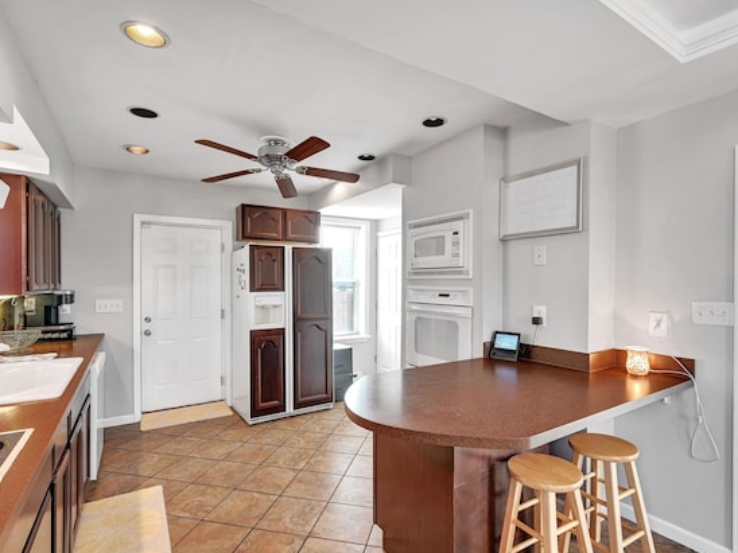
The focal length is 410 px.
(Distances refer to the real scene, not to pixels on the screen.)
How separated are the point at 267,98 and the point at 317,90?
316 mm

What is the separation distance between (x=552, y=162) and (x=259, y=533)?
2722mm

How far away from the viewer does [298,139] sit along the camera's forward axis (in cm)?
307

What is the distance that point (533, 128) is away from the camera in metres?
2.61

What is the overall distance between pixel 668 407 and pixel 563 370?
1.73 ft

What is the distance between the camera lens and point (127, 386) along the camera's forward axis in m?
3.97

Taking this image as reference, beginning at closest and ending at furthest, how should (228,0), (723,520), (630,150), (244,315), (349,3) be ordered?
(349,3), (228,0), (723,520), (630,150), (244,315)

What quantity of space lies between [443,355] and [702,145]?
6.31 ft

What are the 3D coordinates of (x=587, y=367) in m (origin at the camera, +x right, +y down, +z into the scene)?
(1.22, 0.51, 2.27)

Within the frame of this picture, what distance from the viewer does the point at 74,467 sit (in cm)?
201

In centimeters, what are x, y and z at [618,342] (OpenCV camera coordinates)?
(146, 39, 238)

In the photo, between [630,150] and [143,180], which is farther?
[143,180]

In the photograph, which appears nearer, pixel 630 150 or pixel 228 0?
pixel 228 0

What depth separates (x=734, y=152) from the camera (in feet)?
6.30

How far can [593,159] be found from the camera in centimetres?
230

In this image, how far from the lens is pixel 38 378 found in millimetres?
2104

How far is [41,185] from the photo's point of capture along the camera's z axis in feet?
8.99

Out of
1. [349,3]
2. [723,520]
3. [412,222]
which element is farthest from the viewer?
[412,222]

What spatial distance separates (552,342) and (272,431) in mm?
2553

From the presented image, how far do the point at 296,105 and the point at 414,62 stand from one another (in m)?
1.03

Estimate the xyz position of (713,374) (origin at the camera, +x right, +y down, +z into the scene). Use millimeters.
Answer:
(1693, 485, 1998)

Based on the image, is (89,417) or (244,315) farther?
(244,315)

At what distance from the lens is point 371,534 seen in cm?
221
